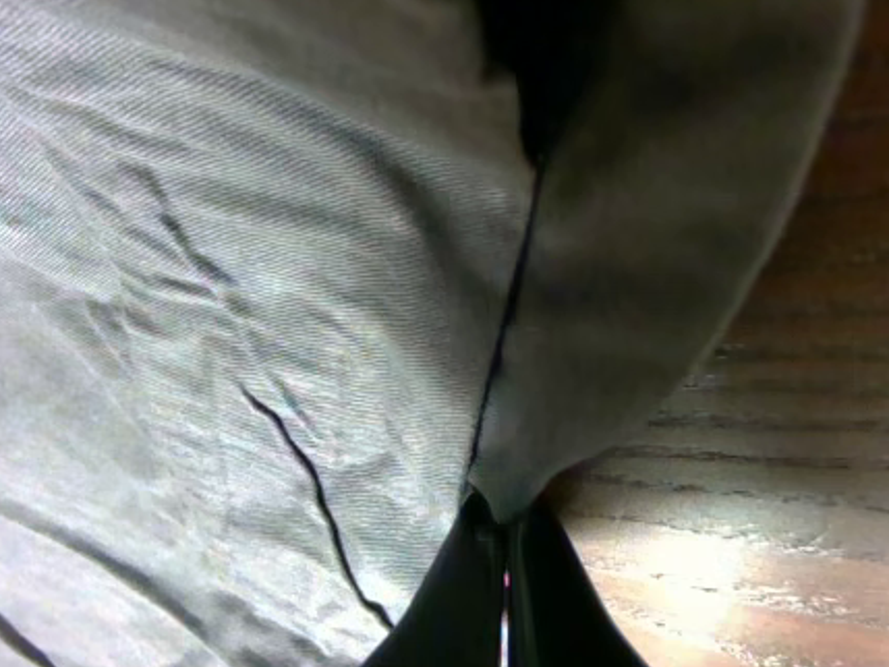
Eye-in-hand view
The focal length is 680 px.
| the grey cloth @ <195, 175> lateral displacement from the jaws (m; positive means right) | -0.038 |
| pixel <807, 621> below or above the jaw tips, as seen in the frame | below |
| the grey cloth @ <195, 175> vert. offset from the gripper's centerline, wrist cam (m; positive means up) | 0.051 |
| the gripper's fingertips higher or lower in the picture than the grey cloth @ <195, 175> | lower |
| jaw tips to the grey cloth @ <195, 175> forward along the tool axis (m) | 0.009 |
